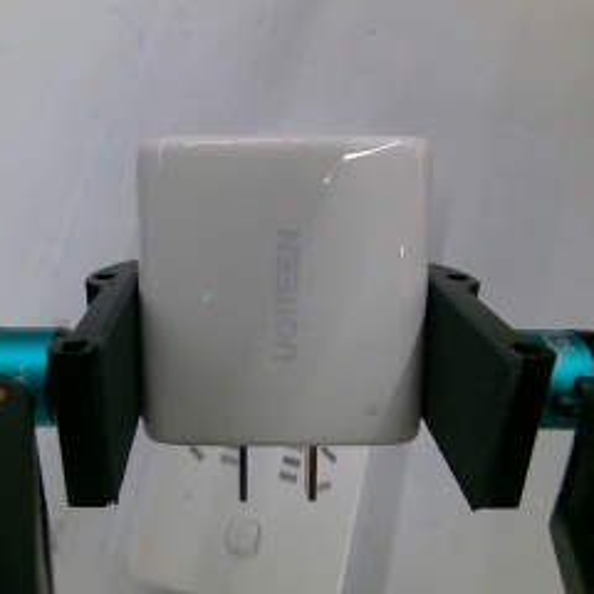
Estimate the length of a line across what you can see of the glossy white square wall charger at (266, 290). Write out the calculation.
Real size ≈ 4.7 cm
Edges: (142, 290), (424, 290)
Apparent size = 424 - 142 = 282 px
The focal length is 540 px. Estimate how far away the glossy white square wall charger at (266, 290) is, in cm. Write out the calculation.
Depth = focal length · real size / apparent size = 540 · 4.7 / 282 = 9.0 cm
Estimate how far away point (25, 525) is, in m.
0.05
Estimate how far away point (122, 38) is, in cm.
33.4
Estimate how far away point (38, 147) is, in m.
0.31
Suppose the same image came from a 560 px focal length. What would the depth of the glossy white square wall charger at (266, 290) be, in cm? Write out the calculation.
Depth = focal length · real size / apparent size = 560 · 4.7 / 282 = 9.3 cm
